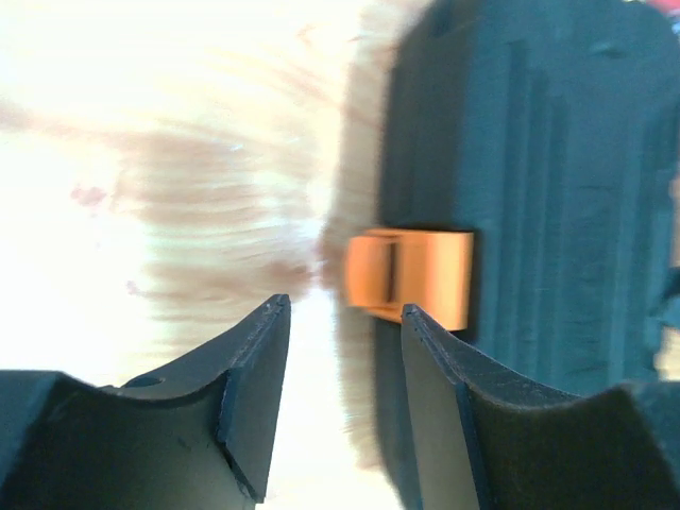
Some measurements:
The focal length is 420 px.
From where the picture was taken, point (611,183) is about 175 millimeters away.
The distance between the lens and point (179,132) is 163 millimeters.
The estimated distance from point (222,260) to point (611,183) is 168 millimeters.
Along the camera's viewing axis, point (176,327) is 169 millimeters out.
From the viewpoint of this photo, point (222,260) is 174 millimeters away.
